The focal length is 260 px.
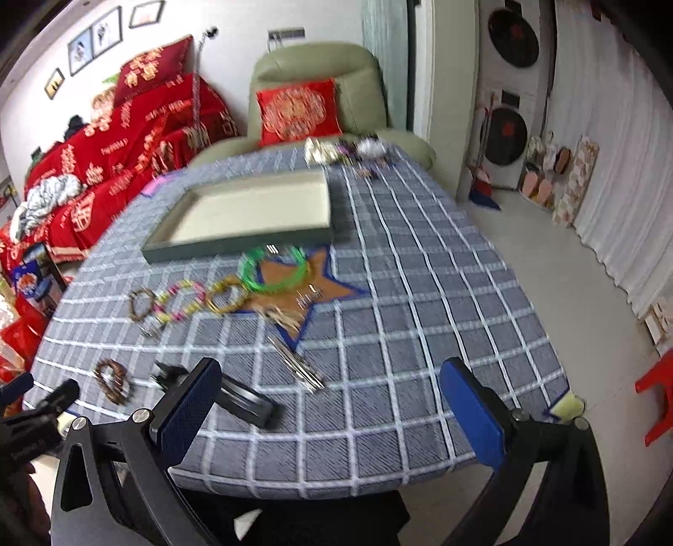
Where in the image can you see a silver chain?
(301,368)

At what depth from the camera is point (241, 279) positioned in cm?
29.7

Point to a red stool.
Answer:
(659,374)

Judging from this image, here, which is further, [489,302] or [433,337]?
[489,302]

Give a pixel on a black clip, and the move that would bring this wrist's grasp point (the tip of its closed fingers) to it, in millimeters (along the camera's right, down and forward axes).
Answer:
[248,403], offset (-69, 62, 65)

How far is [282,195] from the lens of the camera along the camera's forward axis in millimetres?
444

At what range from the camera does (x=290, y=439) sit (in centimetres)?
17.7

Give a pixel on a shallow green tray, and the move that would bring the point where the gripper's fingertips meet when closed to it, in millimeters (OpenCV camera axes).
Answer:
[236, 246], offset (-124, -90, 194)

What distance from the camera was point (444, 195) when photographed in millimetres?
433

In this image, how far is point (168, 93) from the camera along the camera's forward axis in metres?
1.105

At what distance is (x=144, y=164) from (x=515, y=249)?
2.132 metres

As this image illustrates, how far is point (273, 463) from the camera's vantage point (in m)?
0.162

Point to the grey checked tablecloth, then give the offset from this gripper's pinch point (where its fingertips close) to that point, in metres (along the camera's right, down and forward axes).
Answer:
(421, 294), offset (0.098, -0.028, 0.140)

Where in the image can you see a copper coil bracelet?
(112, 380)

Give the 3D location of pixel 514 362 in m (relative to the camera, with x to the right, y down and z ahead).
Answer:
(0.185, 0.075, 0.203)

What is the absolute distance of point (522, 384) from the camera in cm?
18.6

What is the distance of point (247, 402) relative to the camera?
195 mm

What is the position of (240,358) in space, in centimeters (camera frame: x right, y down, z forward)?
(-8.4, 6.8, 22.8)

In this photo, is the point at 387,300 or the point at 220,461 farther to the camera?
the point at 387,300

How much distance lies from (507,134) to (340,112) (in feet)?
4.173

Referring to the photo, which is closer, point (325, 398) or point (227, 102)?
point (325, 398)

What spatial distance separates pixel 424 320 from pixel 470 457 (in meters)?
0.143

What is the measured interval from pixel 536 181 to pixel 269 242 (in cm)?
223.5
